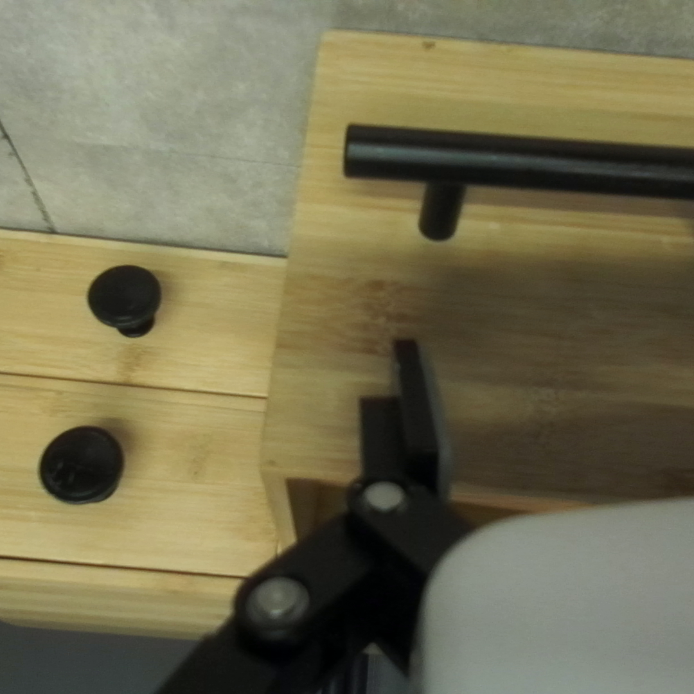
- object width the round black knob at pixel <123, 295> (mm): 30
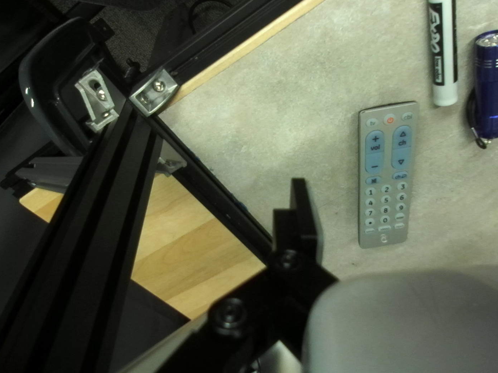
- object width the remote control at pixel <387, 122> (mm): 48
